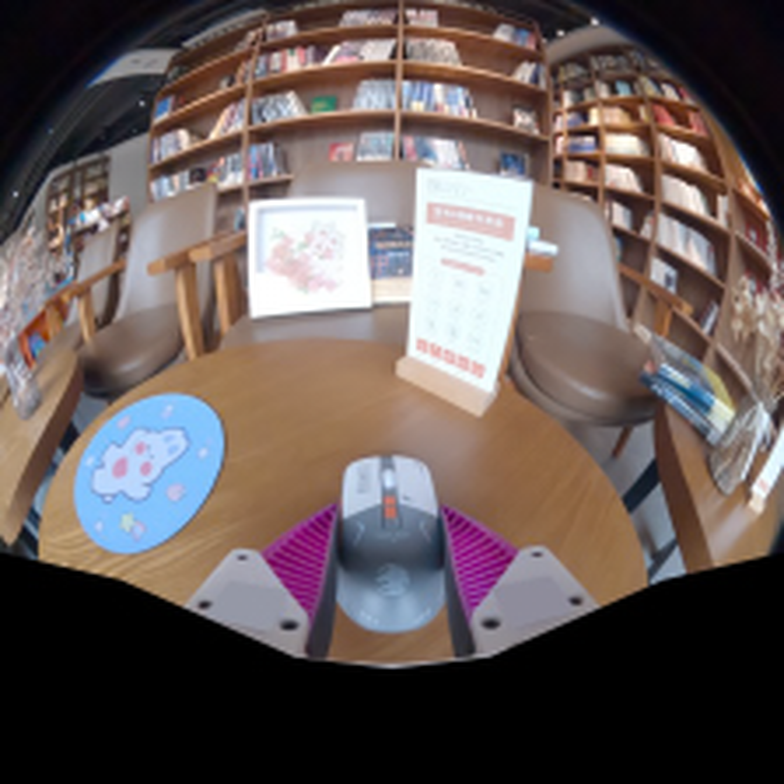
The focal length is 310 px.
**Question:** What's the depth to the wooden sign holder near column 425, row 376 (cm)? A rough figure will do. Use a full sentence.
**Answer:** In camera coordinates, the wooden sign holder near column 425, row 376 has a depth of 32 centimeters.

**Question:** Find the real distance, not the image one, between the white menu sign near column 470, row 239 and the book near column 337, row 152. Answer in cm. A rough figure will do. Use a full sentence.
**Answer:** The white menu sign near column 470, row 239 and the book near column 337, row 152 are 182 centimeters apart.

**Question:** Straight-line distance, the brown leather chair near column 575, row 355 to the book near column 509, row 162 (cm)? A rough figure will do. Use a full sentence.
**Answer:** The Euclidean distance from the brown leather chair near column 575, row 355 to the book near column 509, row 162 measures 147 centimeters.

